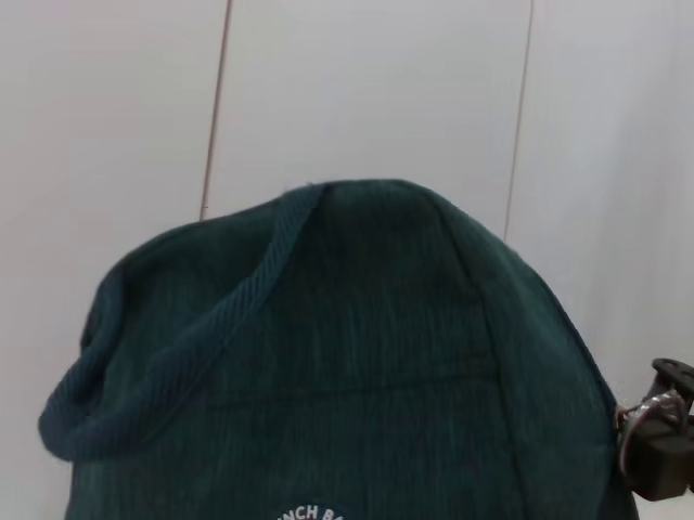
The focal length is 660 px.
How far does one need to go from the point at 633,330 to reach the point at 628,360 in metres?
0.041

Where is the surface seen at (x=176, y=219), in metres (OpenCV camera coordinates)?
(-0.122, -0.033, 0.493)

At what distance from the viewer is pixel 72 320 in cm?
44.8

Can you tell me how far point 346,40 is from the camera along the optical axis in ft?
1.919

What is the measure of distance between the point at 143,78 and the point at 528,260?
1.578 feet

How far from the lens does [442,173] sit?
2.203 ft

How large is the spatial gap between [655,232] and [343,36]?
1.975ft

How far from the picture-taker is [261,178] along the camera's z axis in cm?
53.7

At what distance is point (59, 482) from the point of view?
450 mm

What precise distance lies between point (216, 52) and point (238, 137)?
6.4 centimetres

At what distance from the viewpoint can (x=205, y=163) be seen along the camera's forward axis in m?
0.505

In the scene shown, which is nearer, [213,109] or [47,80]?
[47,80]

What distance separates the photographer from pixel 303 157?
22.12 inches

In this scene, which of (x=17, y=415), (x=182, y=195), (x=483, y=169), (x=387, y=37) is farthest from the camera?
(x=483, y=169)

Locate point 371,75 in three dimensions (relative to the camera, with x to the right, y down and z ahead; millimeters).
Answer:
(29, -172, 605)

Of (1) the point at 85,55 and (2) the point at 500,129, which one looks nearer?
(1) the point at 85,55

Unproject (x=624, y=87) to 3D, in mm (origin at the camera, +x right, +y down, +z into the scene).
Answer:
(375, -233, 880)

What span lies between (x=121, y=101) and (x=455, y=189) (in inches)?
13.87

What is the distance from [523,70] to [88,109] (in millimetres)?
490

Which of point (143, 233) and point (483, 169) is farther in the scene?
point (483, 169)

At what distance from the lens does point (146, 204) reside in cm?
47.8

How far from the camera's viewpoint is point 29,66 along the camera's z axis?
42.4 cm

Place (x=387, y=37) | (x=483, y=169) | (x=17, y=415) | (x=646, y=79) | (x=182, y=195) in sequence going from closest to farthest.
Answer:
(x=17, y=415) < (x=182, y=195) < (x=387, y=37) < (x=483, y=169) < (x=646, y=79)
